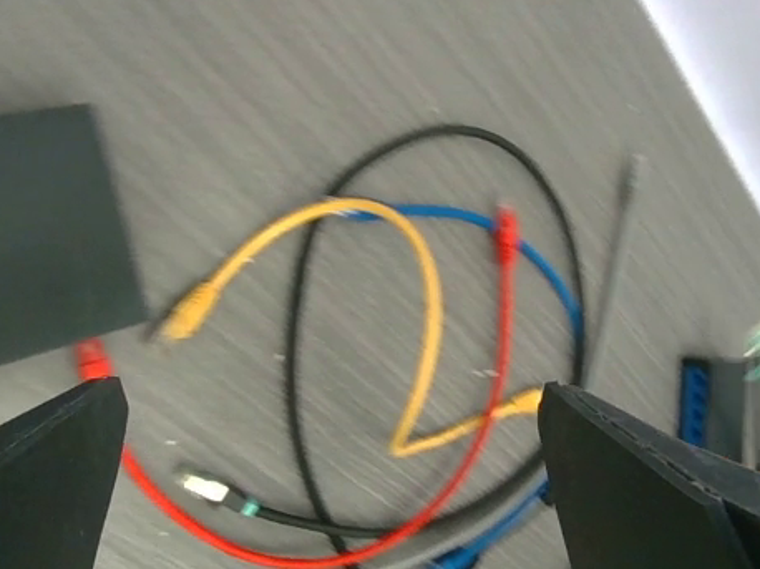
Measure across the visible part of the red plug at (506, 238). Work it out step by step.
Real span ≈ 3.7 cm
Edge pixels: (506, 206), (506, 262)
Apparent span = 262 − 206 = 56 px
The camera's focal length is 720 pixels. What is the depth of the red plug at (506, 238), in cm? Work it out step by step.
Distance = focal length × real span / apparent span = 720 × 3.7 / 56 = 47.6 cm
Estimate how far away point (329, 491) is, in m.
0.412
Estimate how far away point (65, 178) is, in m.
0.307
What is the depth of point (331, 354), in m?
0.413
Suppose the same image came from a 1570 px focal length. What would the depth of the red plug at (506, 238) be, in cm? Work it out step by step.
Distance = focal length × real span / apparent span = 1570 × 3.7 / 56 = 103.7 cm
